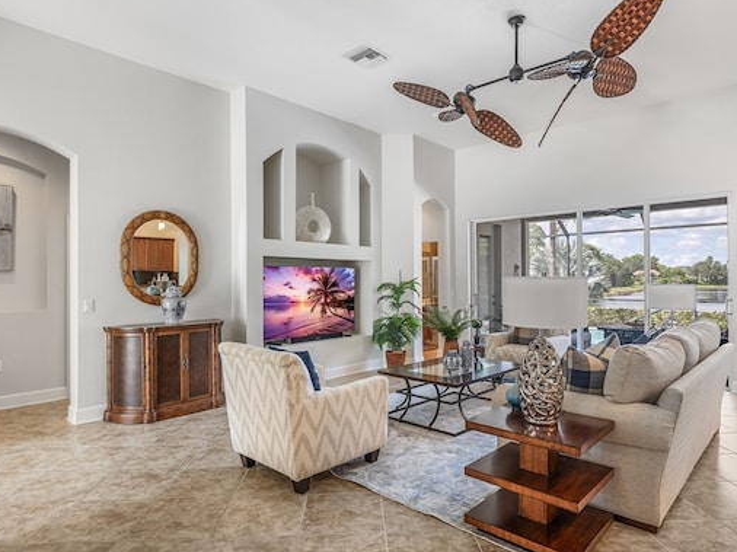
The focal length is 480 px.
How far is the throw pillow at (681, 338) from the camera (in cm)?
286.4
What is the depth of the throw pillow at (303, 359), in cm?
308.0
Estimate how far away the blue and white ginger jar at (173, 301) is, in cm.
449.6
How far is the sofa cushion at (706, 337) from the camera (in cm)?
339.2
